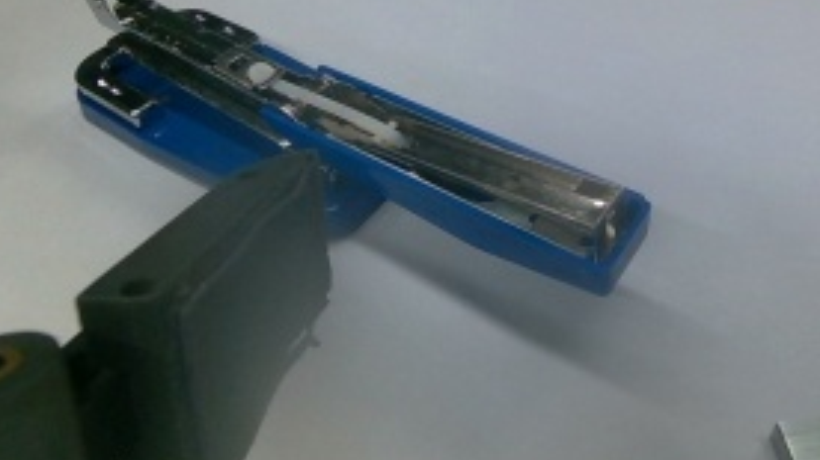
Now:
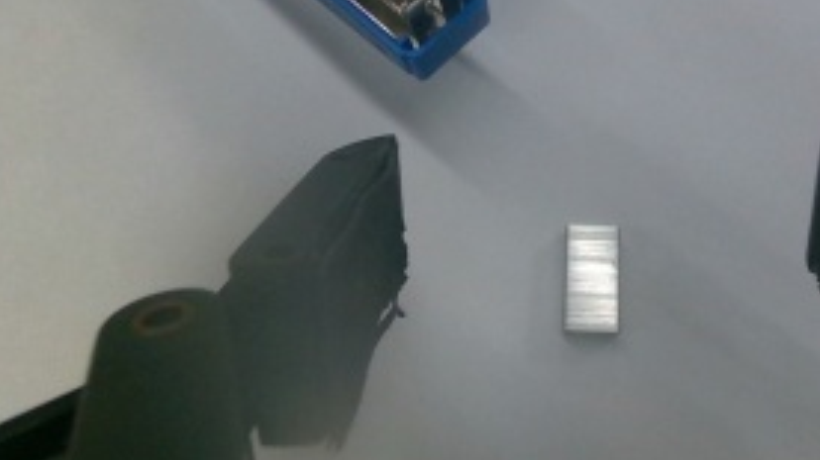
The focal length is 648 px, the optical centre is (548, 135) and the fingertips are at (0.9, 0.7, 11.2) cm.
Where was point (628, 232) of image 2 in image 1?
out of view
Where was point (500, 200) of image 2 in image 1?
[693, 415]
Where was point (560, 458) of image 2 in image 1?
out of view
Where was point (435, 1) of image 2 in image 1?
[612, 215]
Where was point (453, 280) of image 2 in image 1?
out of view
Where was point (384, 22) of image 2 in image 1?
[562, 242]
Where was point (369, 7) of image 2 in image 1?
[543, 231]
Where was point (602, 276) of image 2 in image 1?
out of view
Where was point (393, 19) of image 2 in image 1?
[575, 237]
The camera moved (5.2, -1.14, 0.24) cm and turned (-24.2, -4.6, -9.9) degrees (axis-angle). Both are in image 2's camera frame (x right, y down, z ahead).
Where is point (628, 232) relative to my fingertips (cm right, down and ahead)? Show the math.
Same point in image 1: out of view, so can't triangulate
Depth by eye ≈ 15.7 cm
Right of the camera = (x − centre x) × depth ÷ focal length = (628 − 548) × 15.7 ÷ 648 = 1.9 cm
Down from the camera = (y − centre y) × depth ÷ focal length = (232 − 135) × 15.7 ÷ 648 = 2.4 cm
Offset = (right, down, depth) − fingertips = (1.9, 2.4, 15.7) − (0.9, 0.7, 11.2) = (1.0, 1.7, 4.5) cm
Is that point where the fingertips would close? no
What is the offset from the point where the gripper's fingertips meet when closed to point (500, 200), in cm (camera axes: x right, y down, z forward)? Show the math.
Same point in image 1: (693, 415)
Lens distortion: small
Corrected for the turn = (693, 415) rotated by (24.2, 4.6, 9.9) degrees = (709, 152)
Disparity in x = 709 − 500 = 209 px
Pixels from centre = 709 − 548 = 161 px
Depth = (focal length × move right − pixels from centre × move ahead) ÷ disparity = (648 × 5.2 − 161 × 0.24) ÷ 209 = (3369.6 − 38.64) ÷ 209 = 3330.96 ÷ 209 = 15.9 cm
Right of the camera = (x − centre x) × depth ÷ focal length = (500 − 548) × 15.9 ÷ 648 = -1.2 cm
Down from the camera = (y − centre y) × depth ÷ focal length = (200 − 135) × 15.9 ÷ 648 = 1.6 cm
Offset = (right, down, depth) − fingertips = (-1.2, 1.6, 15.9) − (0.9, 0.7, 11.2) = (-2.1, 0.9, 4.7) cm
Is that point where the fingertips would close? no
